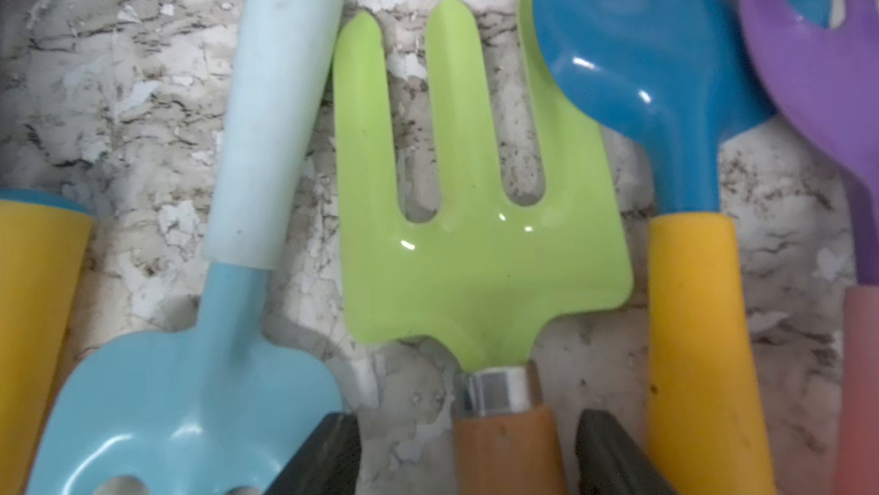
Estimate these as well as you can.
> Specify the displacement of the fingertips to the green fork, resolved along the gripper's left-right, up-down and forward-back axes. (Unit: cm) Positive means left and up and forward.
[-0.2, +2.7, +1.9]
